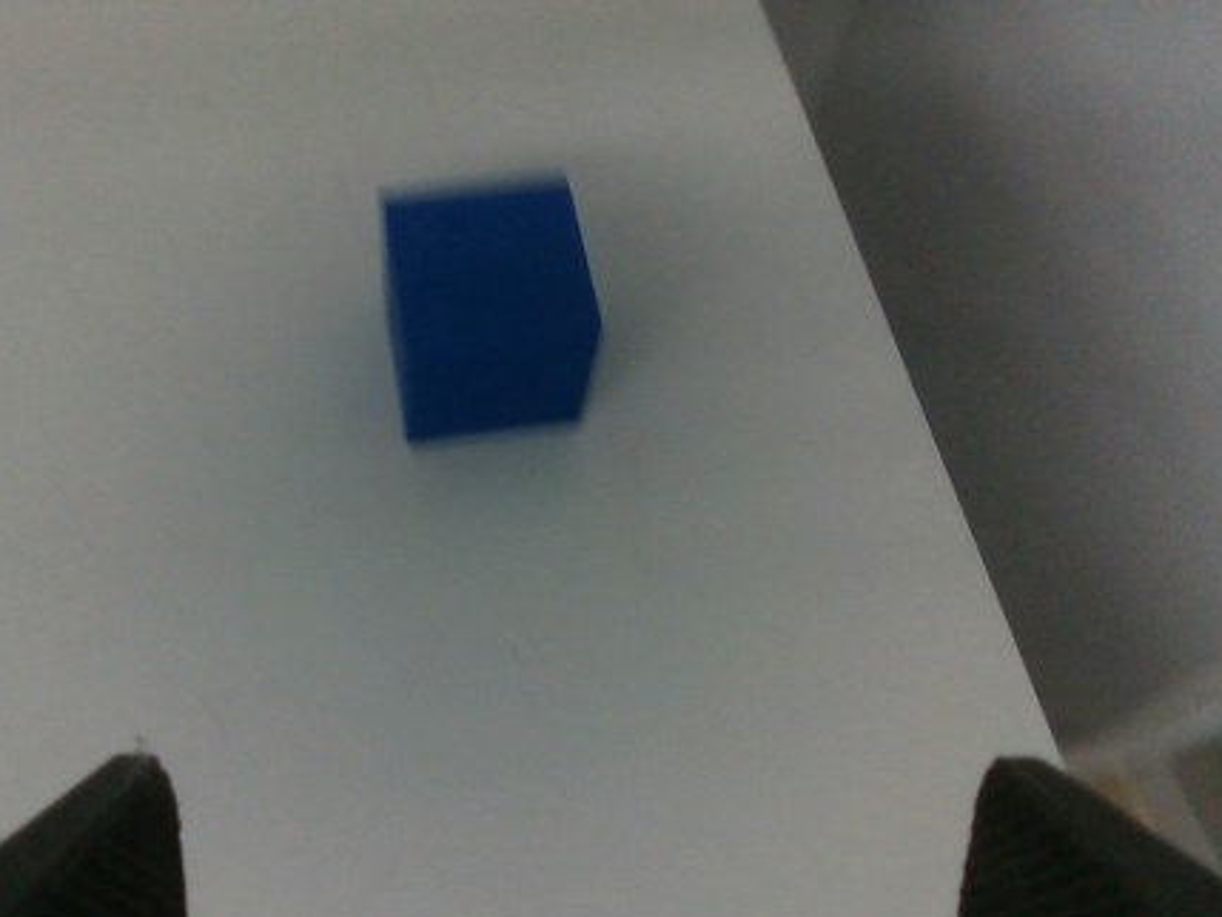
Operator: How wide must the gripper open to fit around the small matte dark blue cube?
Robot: 2.0in
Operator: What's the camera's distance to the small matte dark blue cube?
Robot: 12.6in
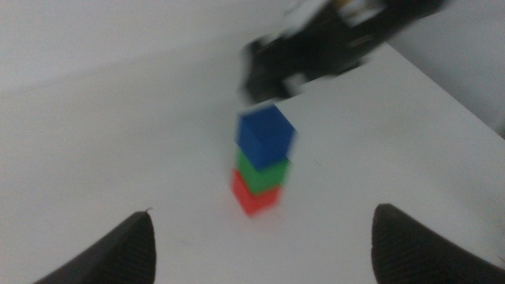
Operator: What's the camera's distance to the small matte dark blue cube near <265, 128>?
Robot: 16.0in
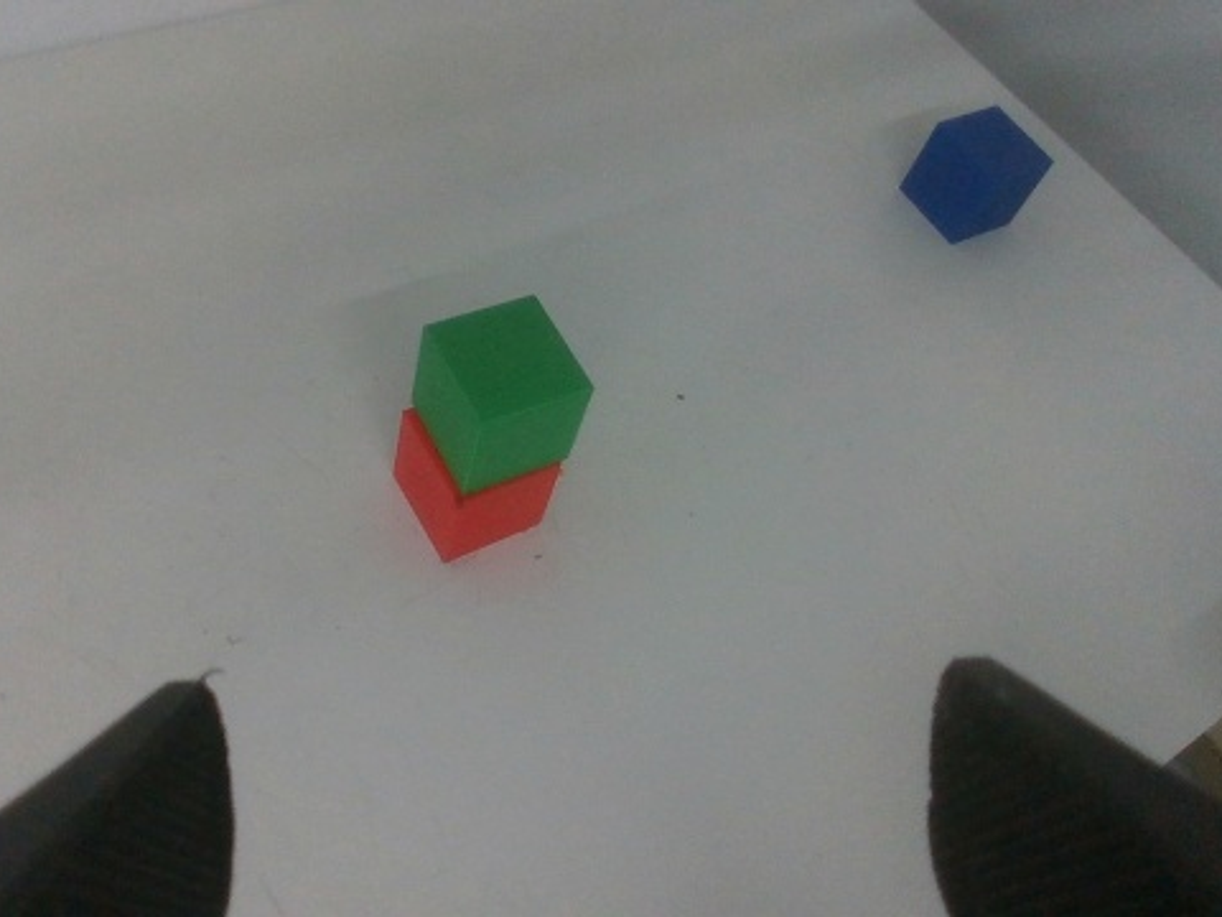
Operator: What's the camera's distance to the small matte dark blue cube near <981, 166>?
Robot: 25.1in
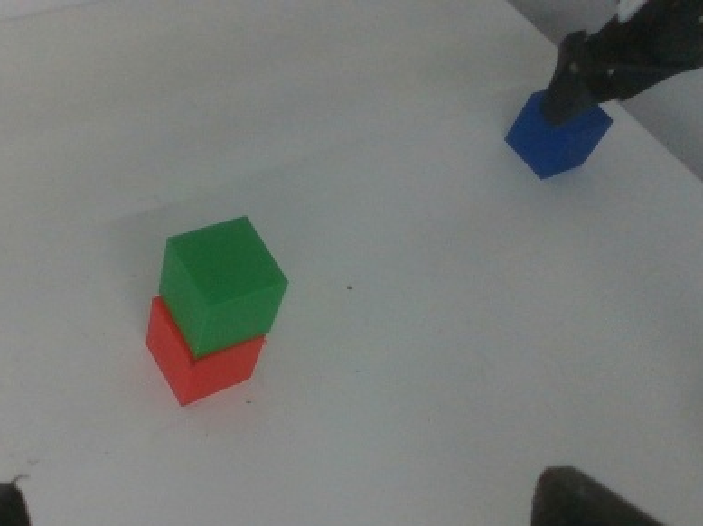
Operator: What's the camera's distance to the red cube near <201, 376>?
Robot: 18.6in
